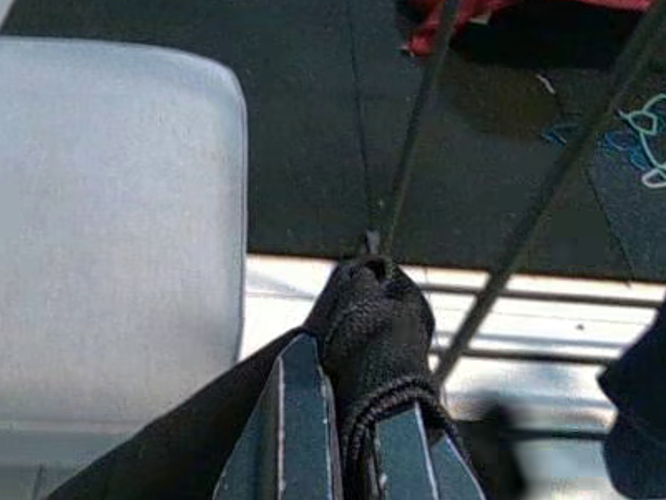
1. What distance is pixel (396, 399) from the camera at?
0.080m
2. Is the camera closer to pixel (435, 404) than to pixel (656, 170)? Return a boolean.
true
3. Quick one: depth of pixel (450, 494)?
0.069m
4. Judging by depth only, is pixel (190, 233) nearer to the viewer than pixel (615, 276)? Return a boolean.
true
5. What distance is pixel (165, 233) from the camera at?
0.637m
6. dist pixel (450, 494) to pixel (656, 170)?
1.550m
